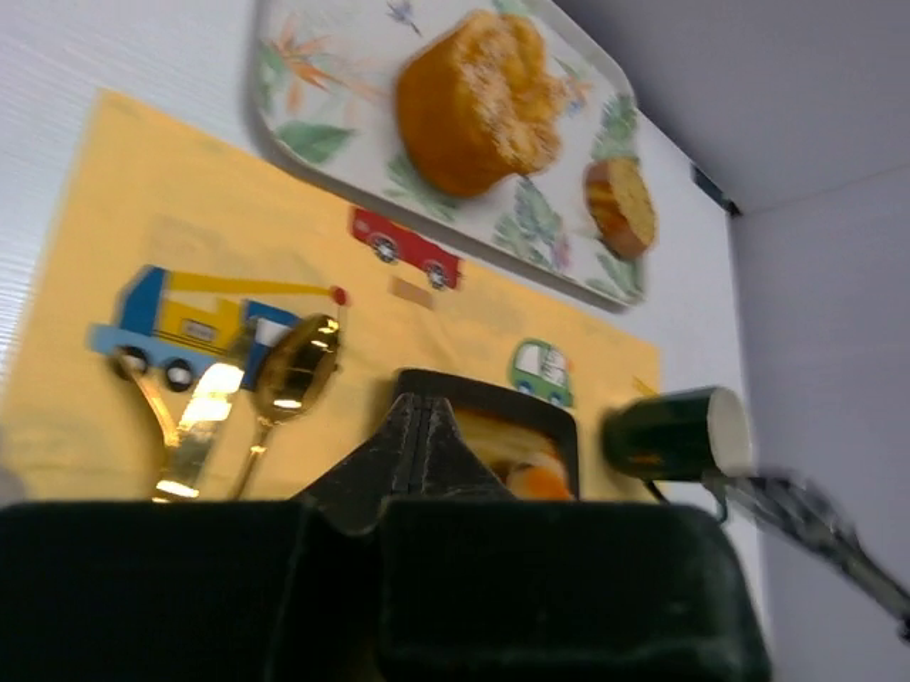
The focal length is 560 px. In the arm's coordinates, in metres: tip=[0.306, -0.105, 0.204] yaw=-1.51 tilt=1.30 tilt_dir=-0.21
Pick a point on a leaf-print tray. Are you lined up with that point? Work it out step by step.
Leaf-print tray: pixel (330, 57)
Spot straight below the gripper: (182, 460)
Error right in the image ~ 0.054 m
Error up in the image ~ 0.280 m
Image right, in the arm's axes = (cos(yaw), sin(yaw)) = (cos(-1.51), sin(-1.51)) = (0.061, -0.998)
Image up, in the arm's axes = (-sin(yaw), cos(yaw)) = (0.998, 0.061)
Move = error right * image right + error up * image up = 0.054 * (0.061, -0.998) + 0.280 * (0.998, 0.061) = (0.283, -0.037) m
New position = tip + move = (0.306, -0.105) + (0.283, -0.037) = (0.589, -0.142) m
Length of the move = sqrt(0.283**2 + (-0.037)**2) = 0.285 m
Lined up (within 0.02 m)? 0.285 >= 0.02, so no
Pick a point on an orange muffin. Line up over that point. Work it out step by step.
Orange muffin: pixel (478, 100)
Spot straight below the gripper: (182, 460)
Error right in the image ~ 0.120 m
Error up in the image ~ 0.232 m
Image right, in the arm's axes = (cos(yaw), sin(yaw)) = (cos(-1.51), sin(-1.51)) = (0.061, -0.998)
Image up, in the arm's axes = (-sin(yaw), cos(yaw)) = (0.998, 0.061)
Move = error right * image right + error up * image up = 0.120 * (0.061, -0.998) + 0.232 * (0.998, 0.061) = (0.239, -0.106) m
New position = tip + move = (0.306, -0.105) + (0.239, -0.106) = (0.545, -0.211) m
Length of the move = sqrt(0.239**2 + (-0.106)**2) = 0.261 m
Lined up before moving (within 0.02 m)? 0.261 >= 0.02, so no
